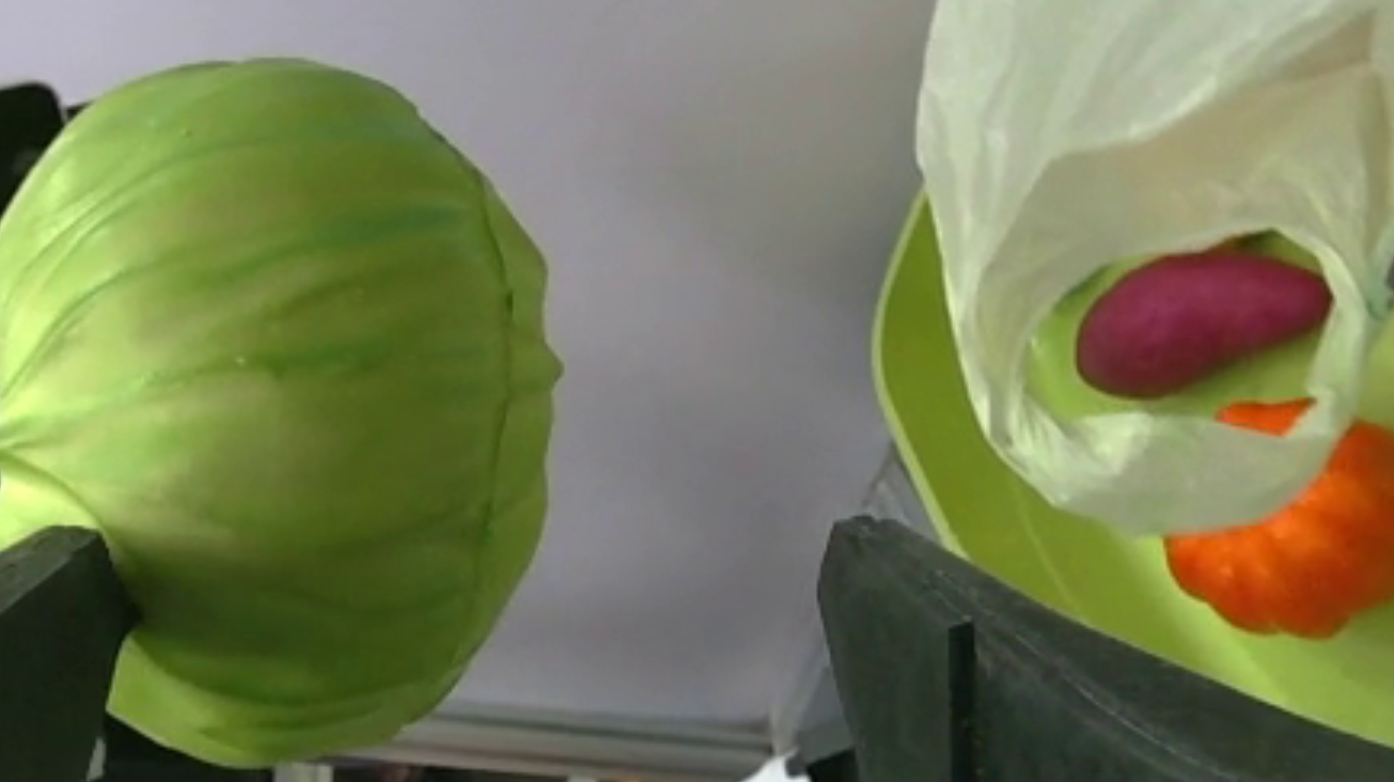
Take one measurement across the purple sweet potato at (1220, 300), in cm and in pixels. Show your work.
True size: about 9.4 cm
Endpoints: (1078, 365), (1297, 266)
Apparent size = sqrt((1297 - 1078)^2 + (365 - 266)^2) = 240 px
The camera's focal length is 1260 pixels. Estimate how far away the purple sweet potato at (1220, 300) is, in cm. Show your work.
Depth = focal length * true size / apparent size = 1260 * 9.4 / 240 = 49.4 cm
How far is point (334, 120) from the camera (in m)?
0.160
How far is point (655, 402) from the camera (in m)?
0.741
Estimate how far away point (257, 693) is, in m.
0.156
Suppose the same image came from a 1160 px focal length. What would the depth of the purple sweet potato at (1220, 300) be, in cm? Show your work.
Depth = focal length * true size / apparent size = 1160 * 9.4 / 240 = 45.4 cm
